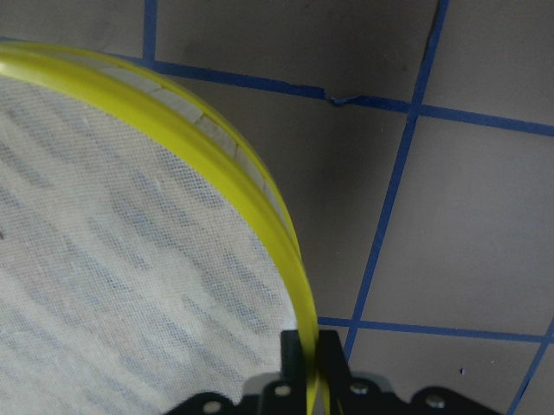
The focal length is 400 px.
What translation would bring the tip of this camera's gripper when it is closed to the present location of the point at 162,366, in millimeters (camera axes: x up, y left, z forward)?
(-15, 67, 26)

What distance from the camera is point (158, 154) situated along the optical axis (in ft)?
0.493

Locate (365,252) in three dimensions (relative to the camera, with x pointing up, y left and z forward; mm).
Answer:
(-50, -87, 415)

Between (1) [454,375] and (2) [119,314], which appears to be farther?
(1) [454,375]

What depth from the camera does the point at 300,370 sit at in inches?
4.99

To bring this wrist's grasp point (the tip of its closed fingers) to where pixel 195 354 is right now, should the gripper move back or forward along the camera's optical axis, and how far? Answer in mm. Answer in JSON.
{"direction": "forward", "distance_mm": 23}

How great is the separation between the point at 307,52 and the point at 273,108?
0.182 feet

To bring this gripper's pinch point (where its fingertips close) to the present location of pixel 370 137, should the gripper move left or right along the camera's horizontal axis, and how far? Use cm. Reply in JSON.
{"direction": "right", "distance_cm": 7.0}

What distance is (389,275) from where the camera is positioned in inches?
16.81

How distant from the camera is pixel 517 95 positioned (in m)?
0.364

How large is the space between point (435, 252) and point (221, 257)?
31.5 centimetres

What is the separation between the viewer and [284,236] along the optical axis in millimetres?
132

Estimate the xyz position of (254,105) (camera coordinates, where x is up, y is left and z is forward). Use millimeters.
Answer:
(88, 25, 353)

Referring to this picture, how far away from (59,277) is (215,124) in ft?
0.329

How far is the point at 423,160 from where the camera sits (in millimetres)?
381

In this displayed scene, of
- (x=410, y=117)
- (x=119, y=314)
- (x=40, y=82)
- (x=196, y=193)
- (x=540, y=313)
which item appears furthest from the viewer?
(x=540, y=313)

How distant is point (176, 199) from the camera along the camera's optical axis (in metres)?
0.157

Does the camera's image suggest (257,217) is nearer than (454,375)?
Yes

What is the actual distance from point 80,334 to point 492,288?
418 mm

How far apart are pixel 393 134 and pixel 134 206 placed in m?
0.274

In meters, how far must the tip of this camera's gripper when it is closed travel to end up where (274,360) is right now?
0.024

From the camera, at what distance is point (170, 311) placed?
17.6cm

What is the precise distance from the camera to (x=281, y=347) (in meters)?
0.144

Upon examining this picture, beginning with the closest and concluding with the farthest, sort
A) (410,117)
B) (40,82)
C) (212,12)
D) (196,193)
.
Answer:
(40,82) → (196,193) → (212,12) → (410,117)

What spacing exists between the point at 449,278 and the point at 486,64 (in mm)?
220

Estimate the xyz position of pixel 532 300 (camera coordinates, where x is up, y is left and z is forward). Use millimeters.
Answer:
(-109, -284, 452)

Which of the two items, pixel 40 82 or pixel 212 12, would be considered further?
pixel 212 12
